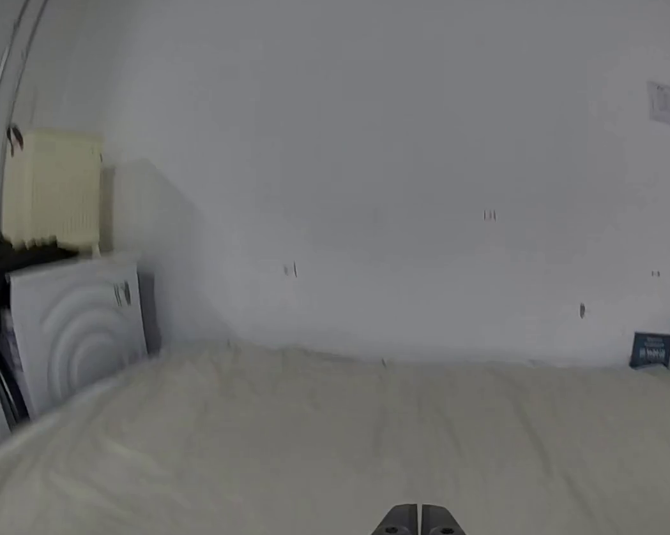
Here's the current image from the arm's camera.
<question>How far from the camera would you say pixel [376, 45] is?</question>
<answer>roughly 113.2 cm</answer>
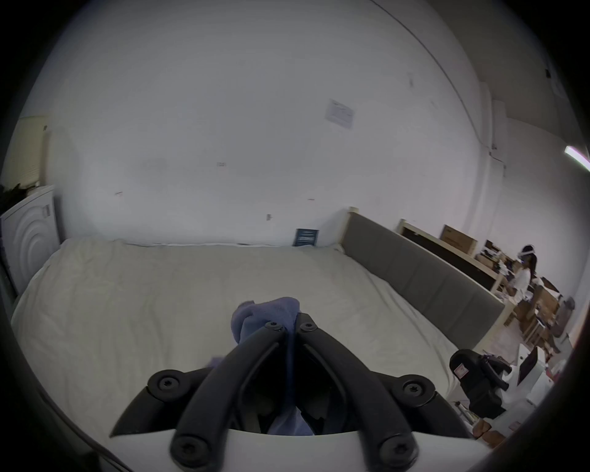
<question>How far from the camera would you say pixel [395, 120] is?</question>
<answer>roughly 115.9 cm</answer>
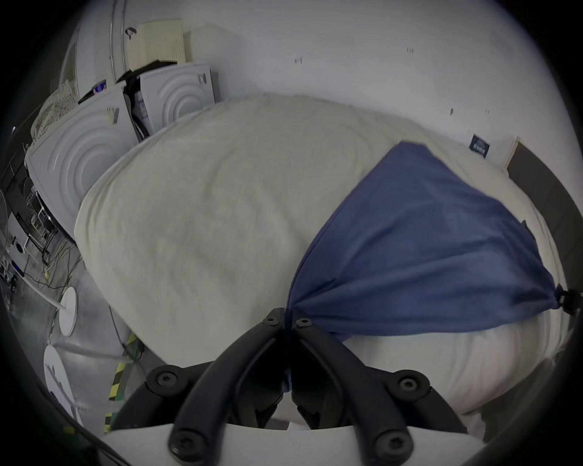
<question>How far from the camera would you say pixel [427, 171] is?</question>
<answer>roughly 26.3 cm</answer>
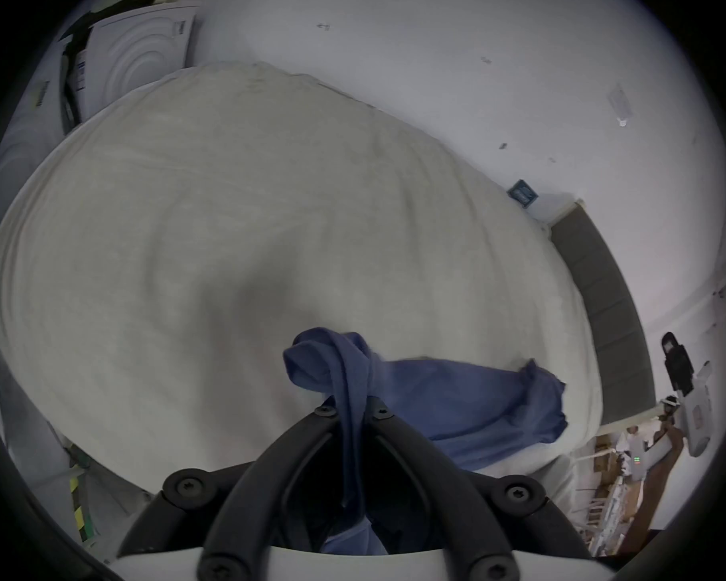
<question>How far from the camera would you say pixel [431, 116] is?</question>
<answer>roughly 80.7 cm</answer>
